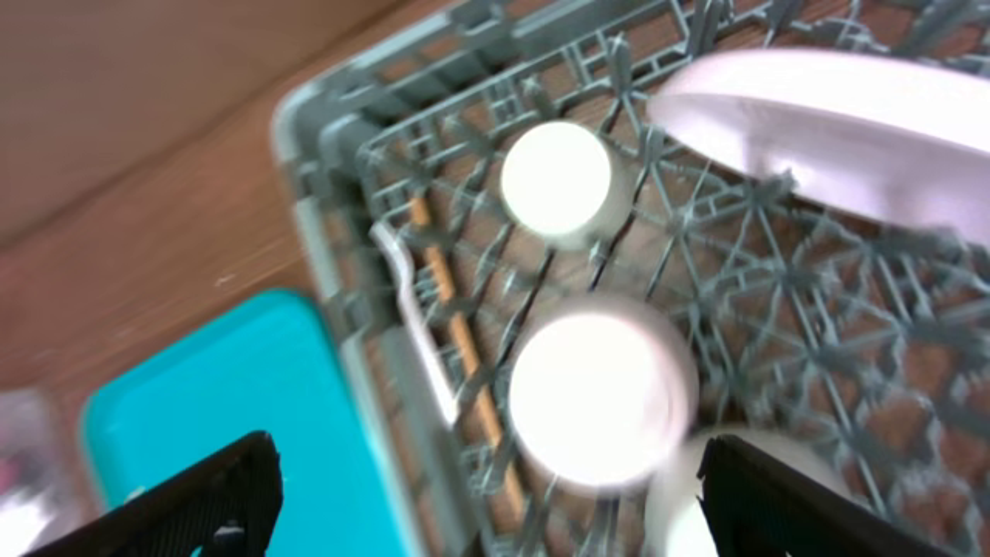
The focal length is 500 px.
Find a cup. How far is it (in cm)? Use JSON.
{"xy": [557, 178], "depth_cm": 25.8}
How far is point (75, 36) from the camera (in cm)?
32.6
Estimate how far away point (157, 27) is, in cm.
34.4
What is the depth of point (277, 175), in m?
0.448
